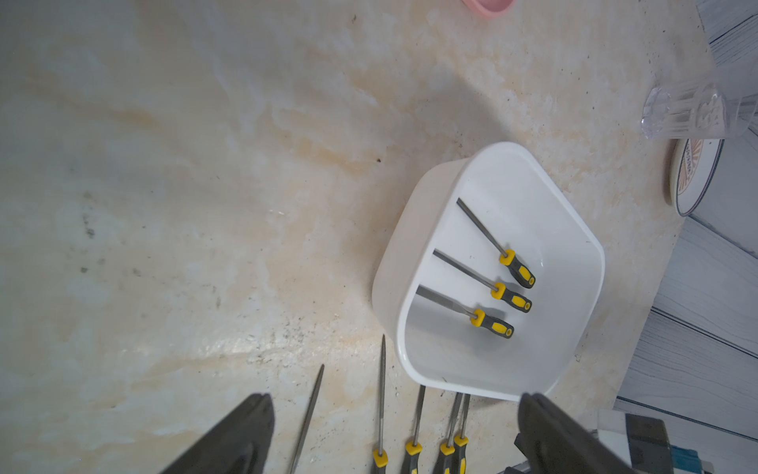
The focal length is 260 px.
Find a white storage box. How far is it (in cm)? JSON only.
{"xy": [522, 366], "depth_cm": 29.6}
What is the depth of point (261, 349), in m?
0.184
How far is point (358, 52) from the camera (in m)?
0.171
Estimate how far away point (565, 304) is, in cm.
29.6
